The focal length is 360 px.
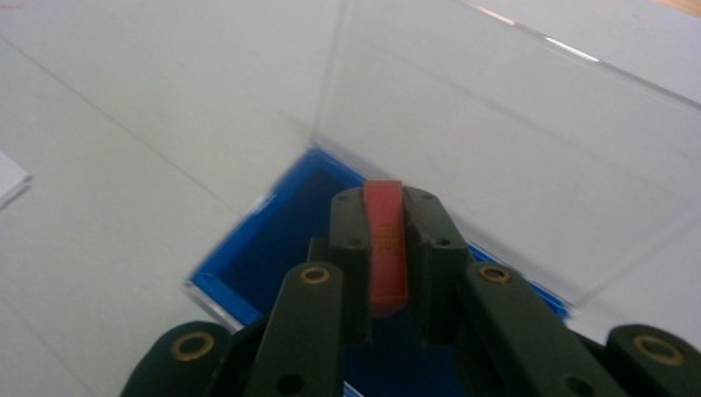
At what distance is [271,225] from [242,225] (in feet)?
0.042

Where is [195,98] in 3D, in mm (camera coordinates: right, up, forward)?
(-90, 58, 210)

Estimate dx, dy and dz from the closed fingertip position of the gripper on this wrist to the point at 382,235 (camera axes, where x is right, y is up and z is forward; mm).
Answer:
(0, -4, -16)

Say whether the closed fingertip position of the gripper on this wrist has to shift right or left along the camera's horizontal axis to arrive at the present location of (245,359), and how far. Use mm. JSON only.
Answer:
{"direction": "left", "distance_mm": 27}

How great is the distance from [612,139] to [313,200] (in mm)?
175

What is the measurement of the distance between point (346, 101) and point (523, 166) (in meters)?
0.105

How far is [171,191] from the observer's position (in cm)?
18.2

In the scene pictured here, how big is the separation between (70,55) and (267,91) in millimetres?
129

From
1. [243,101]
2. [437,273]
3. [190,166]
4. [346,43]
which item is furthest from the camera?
[346,43]

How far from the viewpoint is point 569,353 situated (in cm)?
5.1

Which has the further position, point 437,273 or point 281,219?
point 281,219

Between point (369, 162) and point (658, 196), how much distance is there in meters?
0.154

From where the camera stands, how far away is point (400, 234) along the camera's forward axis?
0.097 metres

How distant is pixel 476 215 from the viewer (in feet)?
0.591

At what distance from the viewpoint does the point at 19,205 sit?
0.580ft

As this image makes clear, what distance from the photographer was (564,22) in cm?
25.7

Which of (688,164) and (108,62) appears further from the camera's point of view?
(108,62)

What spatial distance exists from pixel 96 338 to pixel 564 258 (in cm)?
21.3

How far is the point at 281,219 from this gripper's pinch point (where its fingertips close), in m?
0.062

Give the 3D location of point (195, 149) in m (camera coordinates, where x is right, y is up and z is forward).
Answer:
(-0.083, 0.026, 0.194)

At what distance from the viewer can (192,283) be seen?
0.145 metres

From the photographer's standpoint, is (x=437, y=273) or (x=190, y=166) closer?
(x=437, y=273)

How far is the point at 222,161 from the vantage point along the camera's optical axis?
191 millimetres

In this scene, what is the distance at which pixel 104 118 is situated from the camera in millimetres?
202

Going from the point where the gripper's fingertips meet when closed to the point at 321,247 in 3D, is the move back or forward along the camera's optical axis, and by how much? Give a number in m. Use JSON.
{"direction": "back", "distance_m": 0.028}

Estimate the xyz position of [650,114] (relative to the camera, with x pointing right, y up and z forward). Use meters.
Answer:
(0.180, 0.050, 0.213)

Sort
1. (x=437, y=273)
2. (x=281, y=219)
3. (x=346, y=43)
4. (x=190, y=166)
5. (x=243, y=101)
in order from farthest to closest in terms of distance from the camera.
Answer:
(x=346, y=43)
(x=243, y=101)
(x=190, y=166)
(x=281, y=219)
(x=437, y=273)
